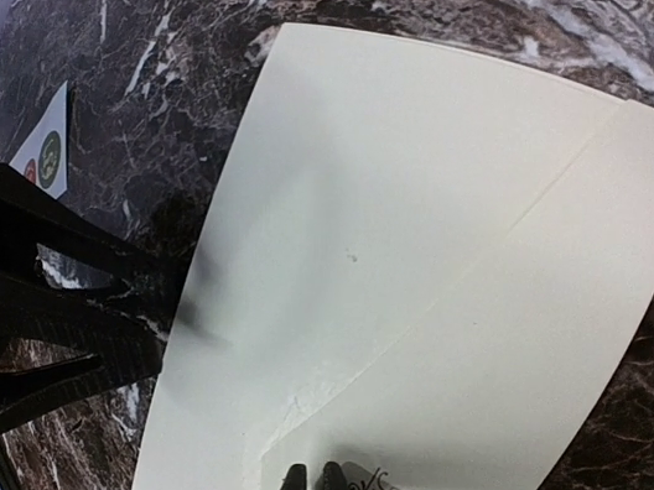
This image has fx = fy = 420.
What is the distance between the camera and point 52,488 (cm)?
Somewhere near 19.4 cm.

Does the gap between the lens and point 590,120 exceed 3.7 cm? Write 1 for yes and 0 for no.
1

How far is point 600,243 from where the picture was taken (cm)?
Close to 6.8 cm.

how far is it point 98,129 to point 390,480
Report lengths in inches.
Close to 7.1 in.

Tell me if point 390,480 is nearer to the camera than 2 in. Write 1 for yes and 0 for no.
0

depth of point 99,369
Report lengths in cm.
About 9.6 cm.

